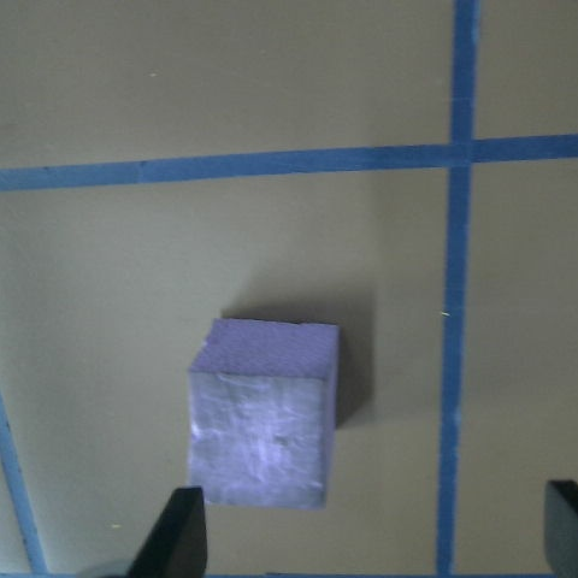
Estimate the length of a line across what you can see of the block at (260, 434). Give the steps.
Actual size ~ 8.2 cm
Edge pixels: (257, 506), (266, 322)
Size in pixels = sqrt((266 - 257)**2 + (506 - 322)**2) = 184 px
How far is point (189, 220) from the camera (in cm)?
25.7
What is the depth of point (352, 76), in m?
0.233
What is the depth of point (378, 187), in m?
0.247
